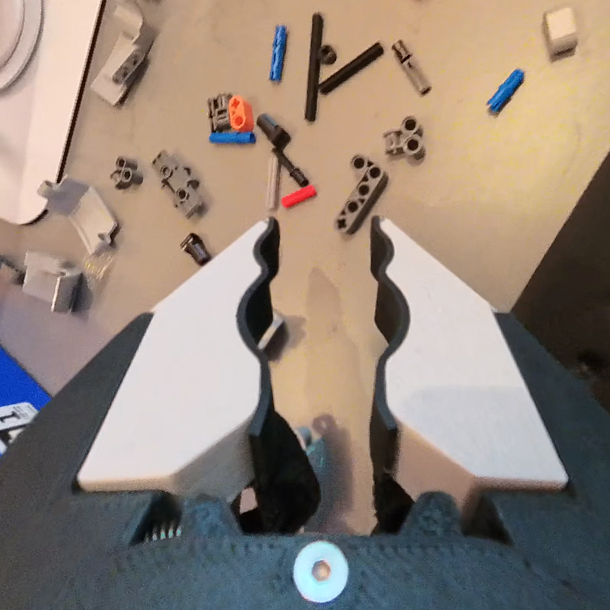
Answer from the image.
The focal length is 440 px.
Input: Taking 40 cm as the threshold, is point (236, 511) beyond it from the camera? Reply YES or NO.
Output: NO
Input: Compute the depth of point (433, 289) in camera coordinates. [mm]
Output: around 99 mm
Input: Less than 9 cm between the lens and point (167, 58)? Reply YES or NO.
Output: NO
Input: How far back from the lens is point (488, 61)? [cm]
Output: around 15.5 cm
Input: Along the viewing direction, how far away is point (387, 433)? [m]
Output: around 0.072 m
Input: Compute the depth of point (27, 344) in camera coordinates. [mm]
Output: around 271 mm
